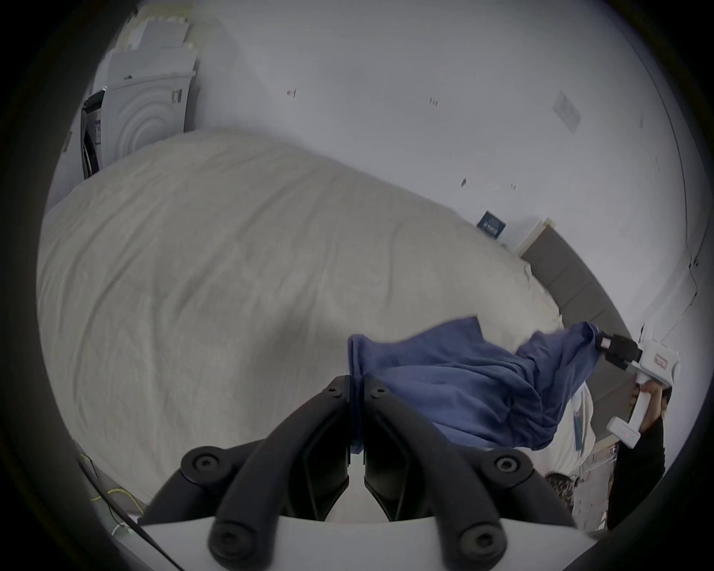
the point at x=384, y=400 depth (from camera) ... 81 millimetres.
viewer distance to the point at x=304, y=366 ... 249 millimetres.
the point at x=222, y=267 or the point at x=326, y=180 in front ... The point at x=222, y=267.
the point at x=296, y=241 depth ... 386 millimetres.
the point at x=369, y=205 depth estimate ... 618 millimetres.
distance camera to the point at x=286, y=323 ... 278 millimetres.
line length the point at x=222, y=267 to the point at x=304, y=366 ... 200 millimetres.
